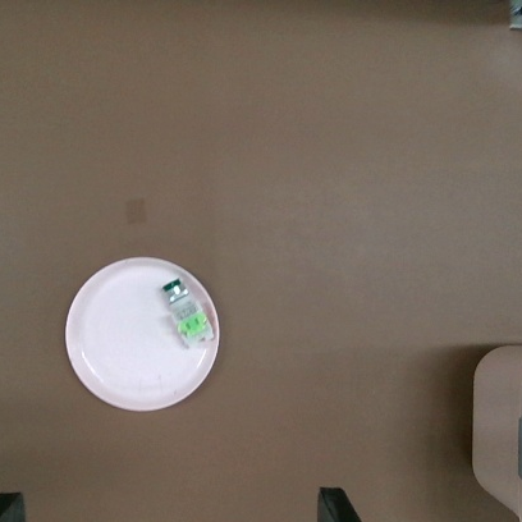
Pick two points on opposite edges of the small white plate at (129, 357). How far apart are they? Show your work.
Physical span ≈ 18.6 cm
Edge pixels: (142, 257), (142, 410)
Span in the image = 410 - 257 = 153 px
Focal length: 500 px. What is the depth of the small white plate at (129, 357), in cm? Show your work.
Depth = focal length × physical span / span in the image = 500 × 18.6 / 153 = 60.8 cm
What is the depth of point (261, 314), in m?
0.627
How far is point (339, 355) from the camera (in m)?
0.635
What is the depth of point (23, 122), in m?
0.602
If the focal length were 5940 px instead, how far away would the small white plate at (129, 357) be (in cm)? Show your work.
Depth = focal length × physical span / span in the image = 5940 × 18.6 / 153 = 722.1 cm
